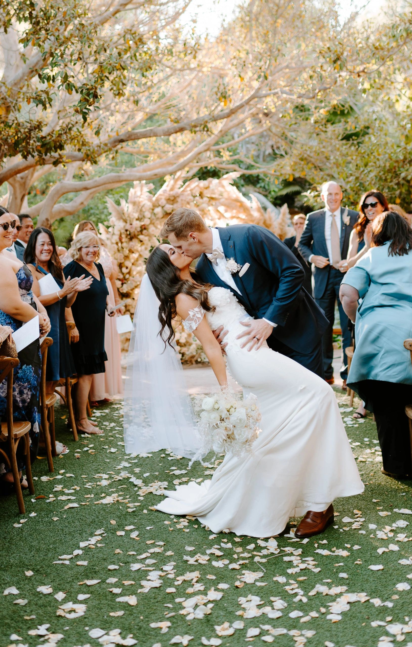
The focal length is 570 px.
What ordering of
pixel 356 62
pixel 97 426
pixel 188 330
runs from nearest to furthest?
pixel 188 330
pixel 97 426
pixel 356 62

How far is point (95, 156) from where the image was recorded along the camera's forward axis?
6984 mm

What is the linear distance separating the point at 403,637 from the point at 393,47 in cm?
811

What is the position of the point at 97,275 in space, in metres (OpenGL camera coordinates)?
(-1.14, 0.51, -5.94)

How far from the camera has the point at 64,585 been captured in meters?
2.81

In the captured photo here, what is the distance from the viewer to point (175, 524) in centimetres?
354

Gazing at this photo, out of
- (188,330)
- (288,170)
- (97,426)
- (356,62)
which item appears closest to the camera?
(188,330)

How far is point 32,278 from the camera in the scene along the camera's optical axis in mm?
4461

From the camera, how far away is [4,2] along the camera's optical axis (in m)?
5.87

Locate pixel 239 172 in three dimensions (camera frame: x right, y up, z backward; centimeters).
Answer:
(60, 269, -1009)

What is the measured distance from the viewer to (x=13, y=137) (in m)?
6.16

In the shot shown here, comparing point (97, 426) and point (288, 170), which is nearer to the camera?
point (97, 426)

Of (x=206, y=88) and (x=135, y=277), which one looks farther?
(x=206, y=88)

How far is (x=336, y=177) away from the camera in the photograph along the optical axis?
10.3m

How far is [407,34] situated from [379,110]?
17.1 ft

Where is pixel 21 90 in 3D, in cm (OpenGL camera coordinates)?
(-203, 257, -625)

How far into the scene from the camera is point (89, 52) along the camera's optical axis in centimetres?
626

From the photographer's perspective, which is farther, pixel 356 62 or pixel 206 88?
pixel 206 88

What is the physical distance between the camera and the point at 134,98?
8.30 metres

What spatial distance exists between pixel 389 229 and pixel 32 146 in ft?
13.5

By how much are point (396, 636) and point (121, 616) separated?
1.17m

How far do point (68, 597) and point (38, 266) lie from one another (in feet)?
11.2

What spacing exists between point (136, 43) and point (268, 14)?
387 cm
